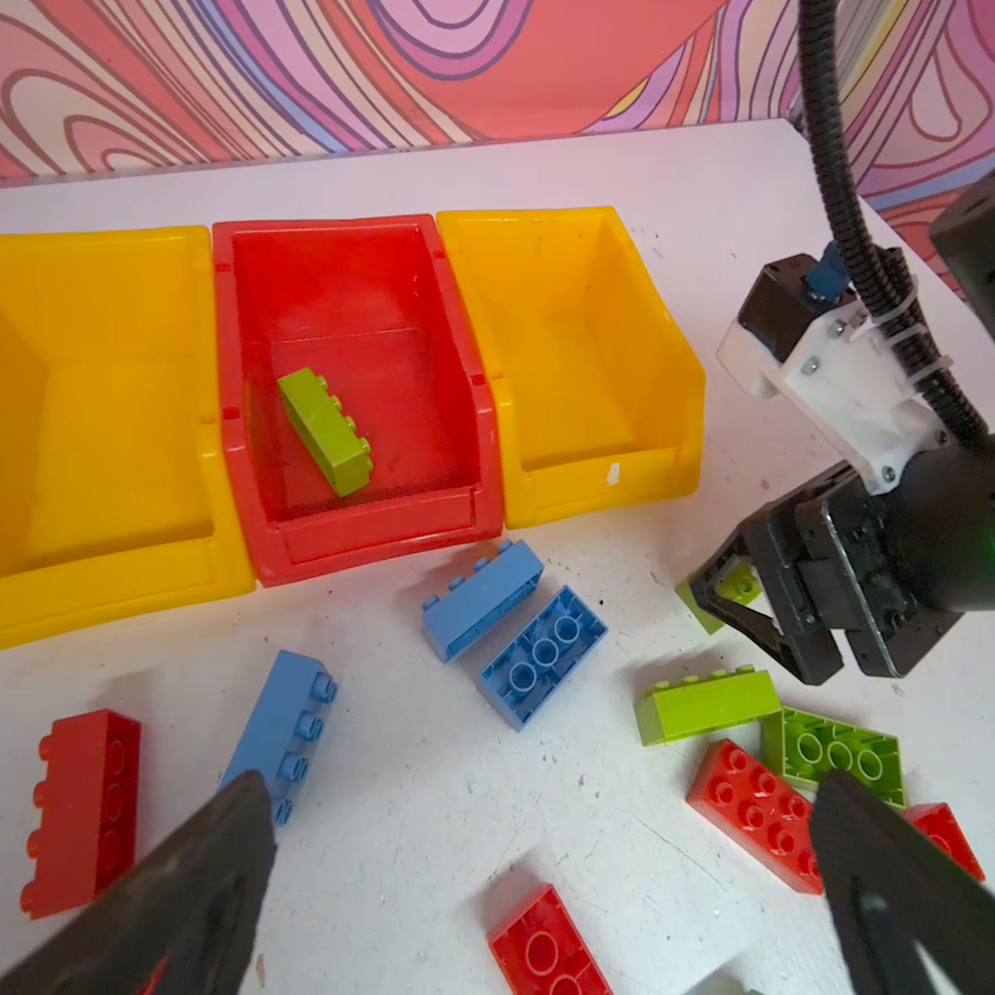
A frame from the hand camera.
1. A vertical line starts at the photo's centre and slides sideways. To cross the red lego at pixel (86, 796) before reaching a side edge, which way should it slide, left or right?
left
2. Does hugging the right side of the frame give less or more clearance from the yellow bin at pixel (42, 506) than hugging the left side?
more
3. In a horizontally flipped copy of this image, which side of the light blue lego at pixel (280, 737) would the red lego at pixel (86, 796) be on, left or right?
right
4. Plotting raw top-origin pixel (x, y) centers on a standard y-up chart, which point sits nearer the chart's bottom, the lime green lego at pixel (341, 450) or the red lego at pixel (86, 796)?
the lime green lego
5. If the light blue lego at pixel (280, 737) were moved across to the opposite side of the gripper, which way would it go in the image, right or left?
right
